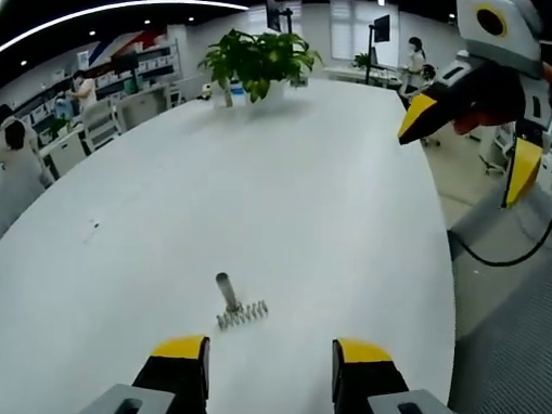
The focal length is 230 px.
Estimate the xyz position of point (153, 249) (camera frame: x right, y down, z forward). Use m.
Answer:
(-0.176, 0.057, 0.291)

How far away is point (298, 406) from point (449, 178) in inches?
105.70

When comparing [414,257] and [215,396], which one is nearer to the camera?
[215,396]

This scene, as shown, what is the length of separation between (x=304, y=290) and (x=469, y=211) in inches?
11.21

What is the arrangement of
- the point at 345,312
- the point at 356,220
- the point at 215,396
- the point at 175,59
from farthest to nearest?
the point at 175,59 > the point at 356,220 > the point at 345,312 > the point at 215,396

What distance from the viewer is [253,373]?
164mm

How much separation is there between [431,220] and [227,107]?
882 mm

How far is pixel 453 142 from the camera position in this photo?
9.467 ft

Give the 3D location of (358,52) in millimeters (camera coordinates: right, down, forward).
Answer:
(1904, -3729, 4287)

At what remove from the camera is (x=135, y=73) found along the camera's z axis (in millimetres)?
3012

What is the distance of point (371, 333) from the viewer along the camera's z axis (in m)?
0.186

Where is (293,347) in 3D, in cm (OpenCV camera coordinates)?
(1.6, 12.9, 18.3)

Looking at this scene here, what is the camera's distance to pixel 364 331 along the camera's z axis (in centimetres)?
18.9

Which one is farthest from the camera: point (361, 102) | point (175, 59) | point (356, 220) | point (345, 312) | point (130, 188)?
point (175, 59)

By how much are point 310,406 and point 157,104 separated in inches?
136.54

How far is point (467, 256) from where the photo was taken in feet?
0.778

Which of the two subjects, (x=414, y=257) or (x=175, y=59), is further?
(x=175, y=59)

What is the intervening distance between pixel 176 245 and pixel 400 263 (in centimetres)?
29.9

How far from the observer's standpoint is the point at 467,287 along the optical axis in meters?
0.210

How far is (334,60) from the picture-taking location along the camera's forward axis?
4619 millimetres

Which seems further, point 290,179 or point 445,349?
point 290,179

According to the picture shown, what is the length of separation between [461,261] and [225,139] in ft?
1.950

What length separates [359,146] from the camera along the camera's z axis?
1.715 feet
